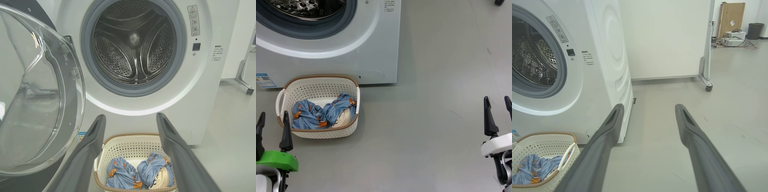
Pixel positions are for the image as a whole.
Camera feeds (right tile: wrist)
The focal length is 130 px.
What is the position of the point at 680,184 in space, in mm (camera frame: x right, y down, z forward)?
(152, 334, 458)

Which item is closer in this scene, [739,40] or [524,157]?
[524,157]

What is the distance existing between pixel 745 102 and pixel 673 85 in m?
0.547

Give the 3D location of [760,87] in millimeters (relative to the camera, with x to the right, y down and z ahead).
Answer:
(957, -74, 990)

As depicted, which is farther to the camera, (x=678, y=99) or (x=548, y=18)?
(x=678, y=99)

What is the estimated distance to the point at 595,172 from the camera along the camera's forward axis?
5.8 centimetres

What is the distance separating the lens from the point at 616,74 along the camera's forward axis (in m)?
0.620

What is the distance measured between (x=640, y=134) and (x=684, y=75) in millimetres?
702

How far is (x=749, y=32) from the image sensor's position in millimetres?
2446

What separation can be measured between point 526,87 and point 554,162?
0.336 m

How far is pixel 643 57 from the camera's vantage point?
3.537 feet

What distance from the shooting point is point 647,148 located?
0.621 meters

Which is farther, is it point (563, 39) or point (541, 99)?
point (541, 99)

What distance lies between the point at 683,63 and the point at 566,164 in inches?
40.59

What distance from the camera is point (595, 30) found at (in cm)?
42.8

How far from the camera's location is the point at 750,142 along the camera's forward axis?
572 millimetres

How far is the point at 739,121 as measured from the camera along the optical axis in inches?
27.75
